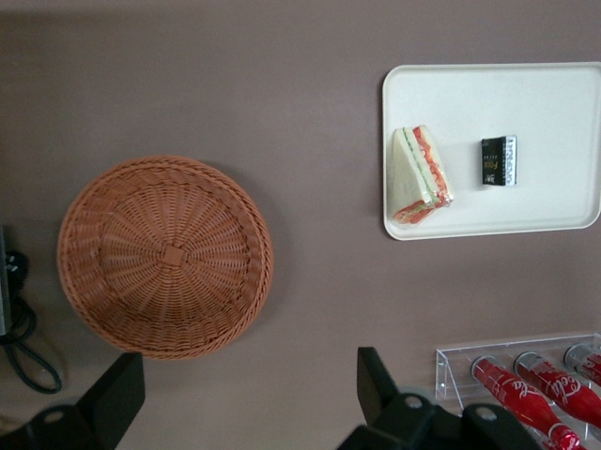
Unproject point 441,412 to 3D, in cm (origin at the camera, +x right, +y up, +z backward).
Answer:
(4.0, -5.2, -10.3)

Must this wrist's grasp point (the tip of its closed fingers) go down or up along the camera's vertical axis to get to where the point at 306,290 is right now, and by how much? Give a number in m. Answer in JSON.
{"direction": "down", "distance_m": 0.046}

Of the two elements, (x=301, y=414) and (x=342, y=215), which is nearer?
(x=342, y=215)

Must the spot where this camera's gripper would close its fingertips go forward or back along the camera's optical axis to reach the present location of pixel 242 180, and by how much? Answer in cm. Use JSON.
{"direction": "forward", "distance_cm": 38.8}

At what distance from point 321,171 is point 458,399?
477 mm

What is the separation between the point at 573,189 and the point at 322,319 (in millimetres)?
475

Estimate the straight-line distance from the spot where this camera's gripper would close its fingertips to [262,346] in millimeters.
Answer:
463

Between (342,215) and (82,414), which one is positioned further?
(342,215)

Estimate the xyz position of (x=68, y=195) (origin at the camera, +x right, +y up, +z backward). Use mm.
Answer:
(-344, 50, -530)

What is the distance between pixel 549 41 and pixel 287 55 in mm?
409

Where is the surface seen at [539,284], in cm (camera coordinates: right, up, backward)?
(41.3, -9.6, -63.2)

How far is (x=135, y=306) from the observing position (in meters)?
0.553

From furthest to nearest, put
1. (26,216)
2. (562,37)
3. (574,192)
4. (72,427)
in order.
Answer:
(574,192) → (562,37) → (26,216) → (72,427)

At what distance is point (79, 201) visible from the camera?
481mm

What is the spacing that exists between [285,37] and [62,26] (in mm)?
304

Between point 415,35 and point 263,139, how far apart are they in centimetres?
27.6

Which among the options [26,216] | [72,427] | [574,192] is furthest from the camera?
[574,192]

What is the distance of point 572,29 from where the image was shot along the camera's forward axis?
0.564 metres

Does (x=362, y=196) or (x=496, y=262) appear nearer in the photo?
(x=362, y=196)

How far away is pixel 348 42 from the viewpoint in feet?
1.752

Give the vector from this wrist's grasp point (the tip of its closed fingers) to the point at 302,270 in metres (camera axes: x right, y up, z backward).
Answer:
(0.012, -0.013, -0.422)

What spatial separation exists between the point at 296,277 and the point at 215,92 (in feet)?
1.007

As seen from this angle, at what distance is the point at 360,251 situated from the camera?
0.591m

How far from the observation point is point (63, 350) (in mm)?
568

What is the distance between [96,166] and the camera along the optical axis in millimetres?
527

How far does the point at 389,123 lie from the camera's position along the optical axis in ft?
1.837

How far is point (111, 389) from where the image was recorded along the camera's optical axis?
0.114 m
